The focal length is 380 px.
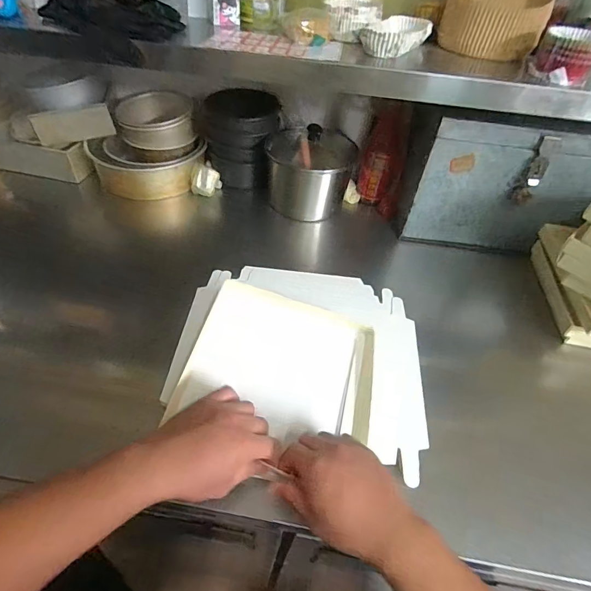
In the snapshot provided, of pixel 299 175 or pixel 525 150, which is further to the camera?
pixel 299 175

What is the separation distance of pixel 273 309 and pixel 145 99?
0.600m

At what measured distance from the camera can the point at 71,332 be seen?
53.62 inches

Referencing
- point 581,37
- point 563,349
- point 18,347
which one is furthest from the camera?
point 18,347

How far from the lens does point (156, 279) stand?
4.570 ft

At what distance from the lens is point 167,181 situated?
2.669ft

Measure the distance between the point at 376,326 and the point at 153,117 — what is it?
0.684 metres

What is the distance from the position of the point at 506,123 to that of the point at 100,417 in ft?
6.042

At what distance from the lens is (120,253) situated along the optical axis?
4.220 feet

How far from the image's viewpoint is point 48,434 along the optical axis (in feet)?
5.019

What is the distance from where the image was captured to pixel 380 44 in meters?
0.548

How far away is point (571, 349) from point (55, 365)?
165.8cm

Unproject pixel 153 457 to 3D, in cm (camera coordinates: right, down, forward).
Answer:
(-13.5, 15.2, 35.9)

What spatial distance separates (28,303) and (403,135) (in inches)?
52.66

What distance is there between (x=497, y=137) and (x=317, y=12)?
1.139 ft

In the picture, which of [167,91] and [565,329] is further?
[167,91]

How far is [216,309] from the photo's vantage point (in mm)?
526

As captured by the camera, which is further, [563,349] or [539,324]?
[539,324]

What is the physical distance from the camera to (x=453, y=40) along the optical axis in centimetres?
61.0

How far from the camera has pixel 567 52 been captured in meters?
0.522

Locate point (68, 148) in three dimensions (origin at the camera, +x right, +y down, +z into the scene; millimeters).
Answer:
(-498, -321, 810)

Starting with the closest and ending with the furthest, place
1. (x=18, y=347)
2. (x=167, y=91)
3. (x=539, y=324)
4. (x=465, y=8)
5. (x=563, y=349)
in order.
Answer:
(x=465, y=8) < (x=563, y=349) < (x=539, y=324) < (x=167, y=91) < (x=18, y=347)

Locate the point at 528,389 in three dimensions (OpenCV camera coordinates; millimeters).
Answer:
(435, 177, 745)
